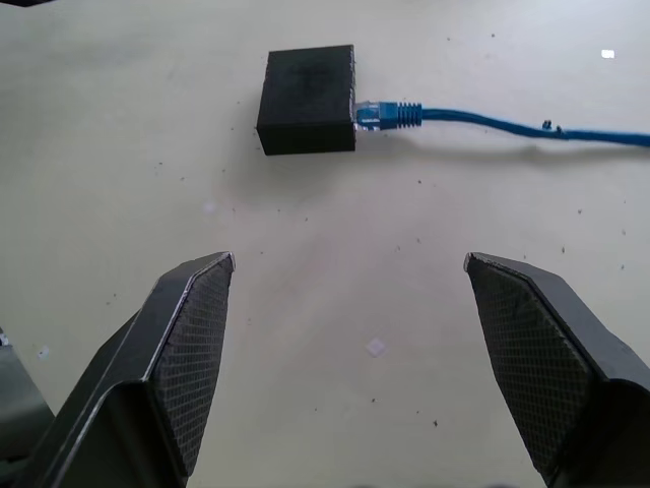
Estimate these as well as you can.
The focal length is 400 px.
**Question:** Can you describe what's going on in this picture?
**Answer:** A small black box sits on a pale surface dotted with dark specks, with a blue network cable plugged into its side. Two black gripper fingers with textured inner pads reach in from the bottom corners, open and not holding anything.

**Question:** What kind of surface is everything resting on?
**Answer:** A pale, speckled flat surface

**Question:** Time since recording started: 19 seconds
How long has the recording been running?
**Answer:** The recording has been running for 19 seconds.

**Question:** Am I right that point [546, 169] is closer to the camera than point [450, 41], or not? True or false?
**Answer:** true

**Question:** What's the depth to the plug located at [383, 112]?
**Answer:** approx. 7.4in

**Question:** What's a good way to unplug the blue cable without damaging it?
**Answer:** Press the clip on the connector and pull it out by the plug rather than tugging on the cord.

**Question:** Which is at a greater distance from the camera, point [366, 292] or point [295, 85]?
**Answer:** point [295, 85]

**Question:** Quick one: the box located at [309, 99] or point [543, 432], which is farther out from the camera?
**Answer:** the box located at [309, 99]

